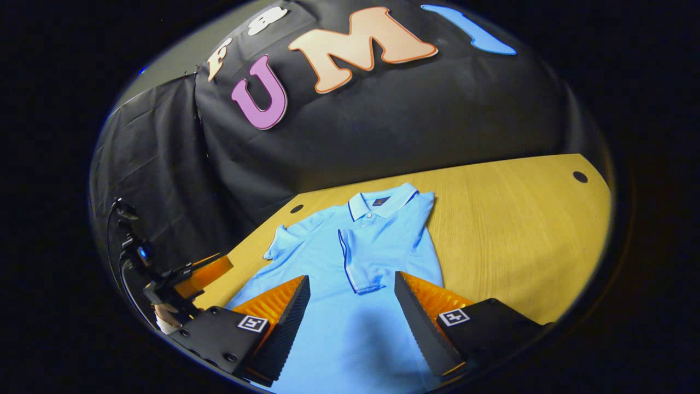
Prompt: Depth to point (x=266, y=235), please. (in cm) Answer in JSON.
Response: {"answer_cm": 49.1}

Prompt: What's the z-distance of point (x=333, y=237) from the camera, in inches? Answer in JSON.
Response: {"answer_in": 13.8}

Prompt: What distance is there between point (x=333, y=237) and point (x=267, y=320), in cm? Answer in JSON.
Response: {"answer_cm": 28.6}

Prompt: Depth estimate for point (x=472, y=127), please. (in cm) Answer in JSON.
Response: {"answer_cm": 31.3}

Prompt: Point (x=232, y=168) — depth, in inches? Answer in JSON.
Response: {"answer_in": 28.2}

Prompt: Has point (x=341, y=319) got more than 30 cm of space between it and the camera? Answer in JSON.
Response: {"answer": false}

